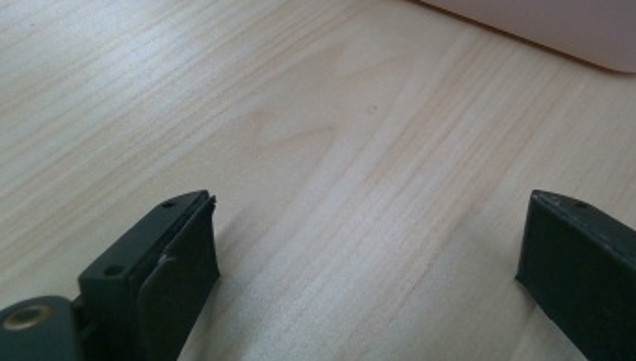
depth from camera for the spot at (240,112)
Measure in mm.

126 mm

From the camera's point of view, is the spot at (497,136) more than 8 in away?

no

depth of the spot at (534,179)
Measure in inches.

4.4 in

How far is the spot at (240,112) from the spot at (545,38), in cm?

10.6 cm

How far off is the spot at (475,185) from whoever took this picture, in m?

0.112 m

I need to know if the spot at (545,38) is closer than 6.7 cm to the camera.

no

